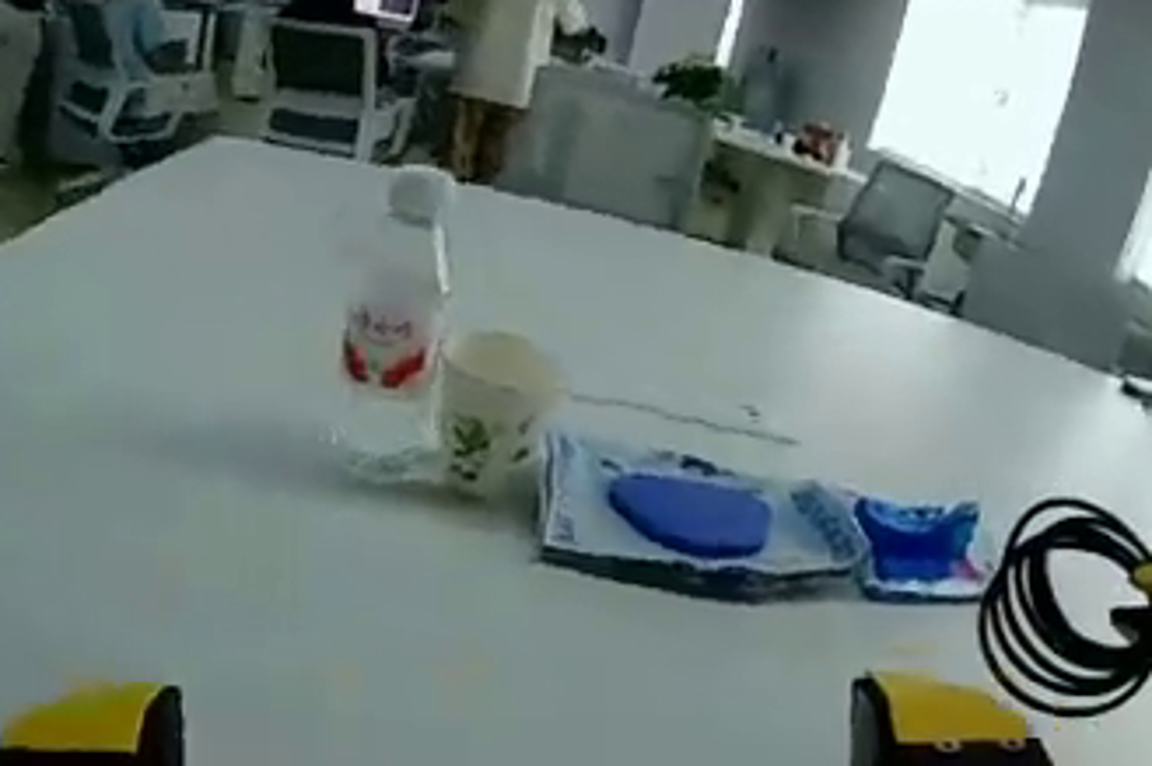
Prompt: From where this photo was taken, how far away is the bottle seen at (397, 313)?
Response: About 37.1 cm.

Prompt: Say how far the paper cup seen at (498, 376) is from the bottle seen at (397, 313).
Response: Roughly 8.4 cm.

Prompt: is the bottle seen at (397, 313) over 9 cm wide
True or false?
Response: False.

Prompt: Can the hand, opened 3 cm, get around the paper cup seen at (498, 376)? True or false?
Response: False.

